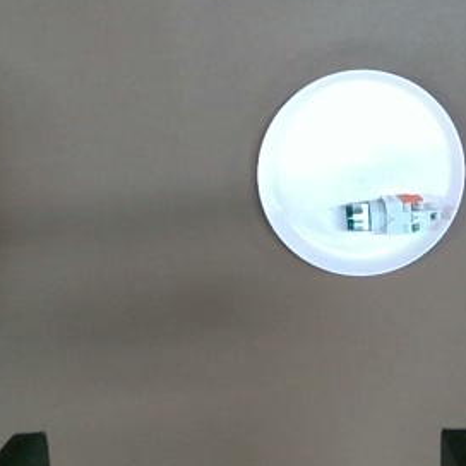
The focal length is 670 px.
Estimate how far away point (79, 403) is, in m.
0.647
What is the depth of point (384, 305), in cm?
62.9
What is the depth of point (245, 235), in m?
0.620
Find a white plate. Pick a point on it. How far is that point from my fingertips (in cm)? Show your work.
Where the fingertips would meet: pixel (246, 442), depth ≈ 16.4 cm
White plate: pixel (360, 137), depth ≈ 60.1 cm
Ahead = object depth − fingertip depth = 60.1 − 16.4 = 43.7 cm
Right of the fingertips ≈ 7.5 cm
Down from the fingertips ≈ -11.7 cm
Total distance = √(ahead² + right² + down²) = √(43.7² + 7.5² + (-11.7)²) = 45.9 cm
